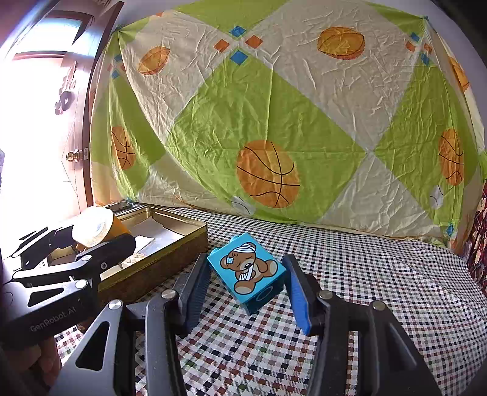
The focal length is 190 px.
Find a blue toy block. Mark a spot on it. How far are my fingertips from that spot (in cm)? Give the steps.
Where the fingertips would meet: pixel (247, 261), depth: about 12.9 cm
Blue toy block: pixel (251, 274), depth: about 9.9 cm
Forward = object depth - fingertip depth = 9.9 - 12.9 = -3.0 cm
Right of the fingertips: about 0.2 cm
Down from the fingertips: about -0.1 cm
Distance = sqrt(forward^2 + right^2 + down^2) = sqrt((-3.0)^2 + 0.2^2 + (-0.1)^2) = 3.0 cm
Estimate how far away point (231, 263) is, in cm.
10.5
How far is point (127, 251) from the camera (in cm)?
11.8
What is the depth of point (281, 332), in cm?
17.5
